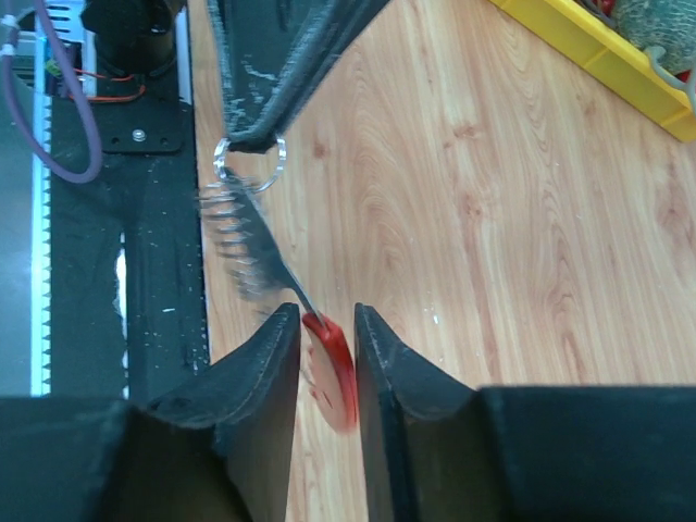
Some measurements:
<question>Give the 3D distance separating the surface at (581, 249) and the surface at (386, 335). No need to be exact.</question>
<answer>48 cm</answer>
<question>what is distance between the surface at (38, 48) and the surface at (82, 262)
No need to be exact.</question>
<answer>20 cm</answer>
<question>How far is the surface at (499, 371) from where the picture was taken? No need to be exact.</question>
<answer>46 cm</answer>
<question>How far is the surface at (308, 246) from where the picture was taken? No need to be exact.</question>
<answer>43 cm</answer>
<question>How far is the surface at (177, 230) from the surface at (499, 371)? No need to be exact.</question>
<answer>33 cm</answer>
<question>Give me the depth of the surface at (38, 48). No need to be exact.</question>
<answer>39 cm</answer>
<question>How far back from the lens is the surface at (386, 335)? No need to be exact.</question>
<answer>11 cm</answer>
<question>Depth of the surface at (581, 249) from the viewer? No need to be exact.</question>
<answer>52 cm</answer>
